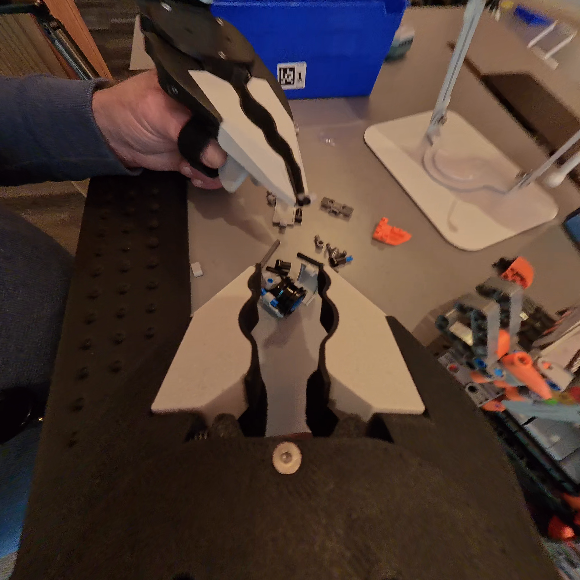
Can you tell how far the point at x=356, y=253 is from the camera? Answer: 26.3 centimeters
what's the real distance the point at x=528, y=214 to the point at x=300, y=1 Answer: 49.3 centimeters
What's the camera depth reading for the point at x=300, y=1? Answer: 41.0 centimeters
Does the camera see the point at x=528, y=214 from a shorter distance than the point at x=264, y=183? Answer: No
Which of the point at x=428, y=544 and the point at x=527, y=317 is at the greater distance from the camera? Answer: The point at x=527, y=317
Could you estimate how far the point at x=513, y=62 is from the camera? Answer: 45.7 centimeters
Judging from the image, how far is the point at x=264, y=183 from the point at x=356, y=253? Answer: 13.6 centimeters
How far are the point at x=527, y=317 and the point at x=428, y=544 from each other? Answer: 17.2 centimeters
